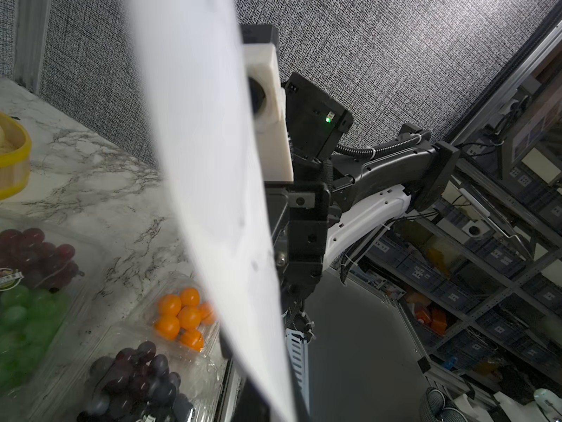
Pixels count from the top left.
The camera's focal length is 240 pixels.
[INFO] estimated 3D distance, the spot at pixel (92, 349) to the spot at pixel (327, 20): 0.692 meters.
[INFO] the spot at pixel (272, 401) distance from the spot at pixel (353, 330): 0.591 meters.
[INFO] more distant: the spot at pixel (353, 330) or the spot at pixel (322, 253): The spot at pixel (353, 330).
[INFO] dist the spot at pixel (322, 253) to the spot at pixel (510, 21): 0.727 meters.
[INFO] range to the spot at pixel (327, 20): 0.541 meters.
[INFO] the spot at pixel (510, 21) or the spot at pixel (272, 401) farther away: The spot at pixel (510, 21).
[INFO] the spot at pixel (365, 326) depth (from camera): 0.624 meters.
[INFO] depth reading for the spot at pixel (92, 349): 0.245 meters.
